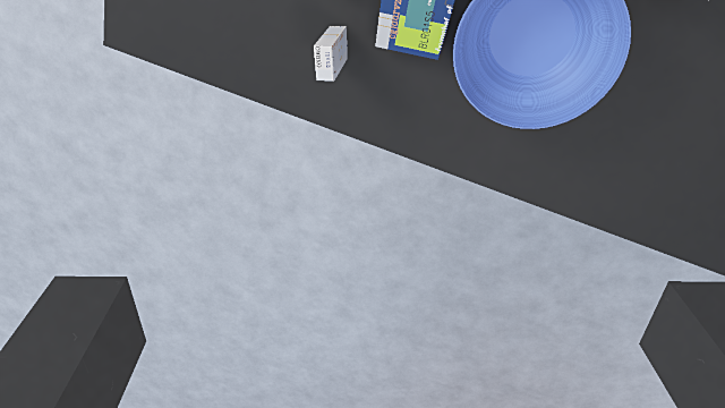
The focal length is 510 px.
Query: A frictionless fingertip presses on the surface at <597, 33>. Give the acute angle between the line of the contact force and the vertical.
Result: 50 degrees
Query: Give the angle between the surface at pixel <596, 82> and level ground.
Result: 63 degrees
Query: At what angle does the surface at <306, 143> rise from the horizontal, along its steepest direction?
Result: 0 degrees
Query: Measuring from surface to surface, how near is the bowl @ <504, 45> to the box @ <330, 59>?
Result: 10 centimetres
